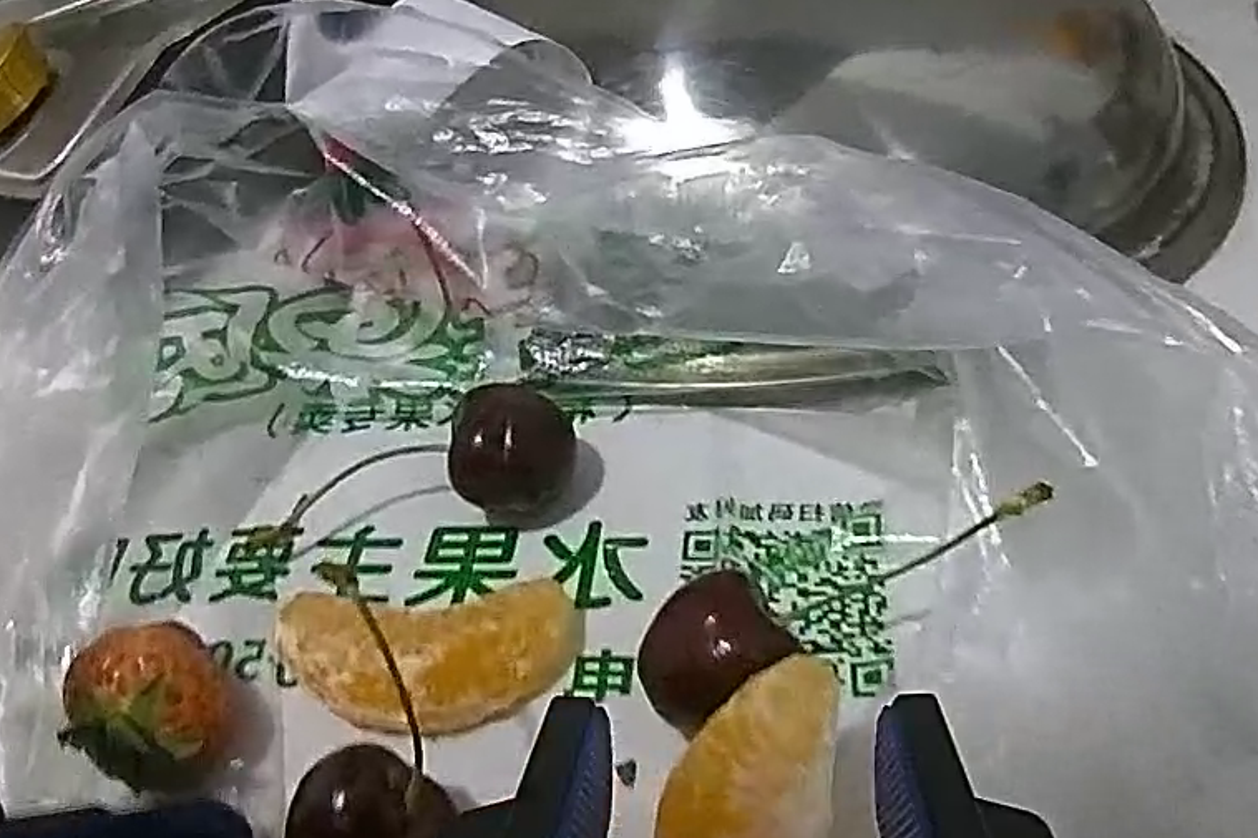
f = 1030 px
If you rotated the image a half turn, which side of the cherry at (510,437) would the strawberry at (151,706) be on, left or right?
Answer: right
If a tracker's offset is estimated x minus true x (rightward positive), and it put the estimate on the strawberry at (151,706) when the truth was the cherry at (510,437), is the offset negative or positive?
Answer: negative
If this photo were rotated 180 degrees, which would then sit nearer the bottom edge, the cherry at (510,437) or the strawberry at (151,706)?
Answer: the cherry
